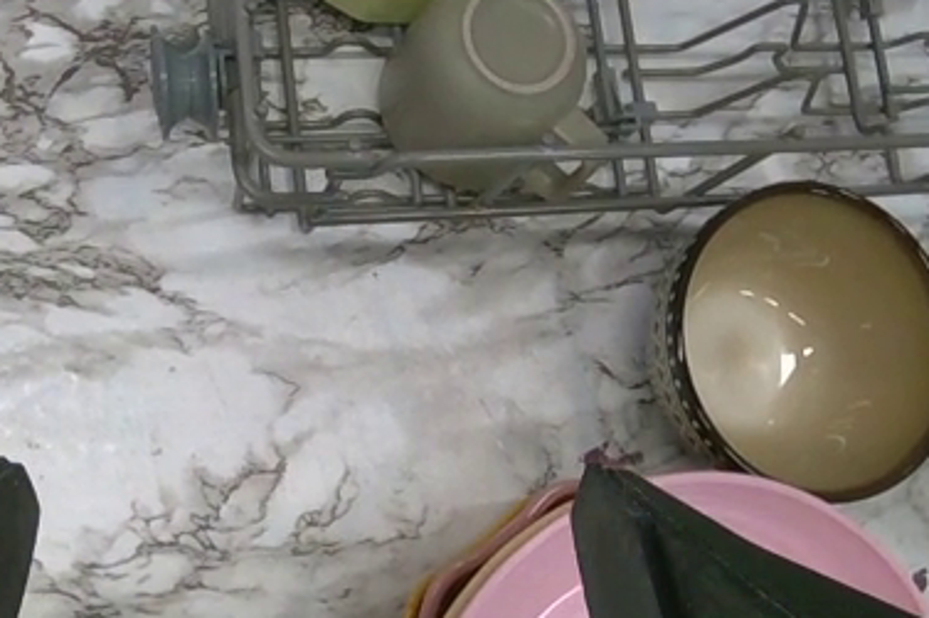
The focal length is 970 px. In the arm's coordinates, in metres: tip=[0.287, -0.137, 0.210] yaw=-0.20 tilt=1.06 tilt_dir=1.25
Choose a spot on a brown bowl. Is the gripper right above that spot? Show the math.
Brown bowl: at (807, 321)
Spot straight below the gripper: (205, 519)
Gap right in the picture ≈ 0.232 m
Gap up in the picture ≈ 0.078 m
Picture right, in the arm's axes = (cos(yaw), sin(yaw)) = (cos(-0.20), sin(-0.20)) = (0.980, -0.199)
Picture up, in the arm's axes = (-sin(yaw), cos(yaw)) = (0.199, 0.980)
Move = gap right * picture right + gap up * picture up = 0.232 * (0.980, -0.199) + 0.078 * (0.199, 0.980) = (0.243, 0.030) m
New position = tip + move = (0.287, -0.137) + (0.243, 0.030) = (0.530, -0.107) m
Length of the move = sqrt(0.243^2 + 0.030^2) = 0.245 m
Lined up (within 0.02 m)? 0.245 >= 0.02, so no
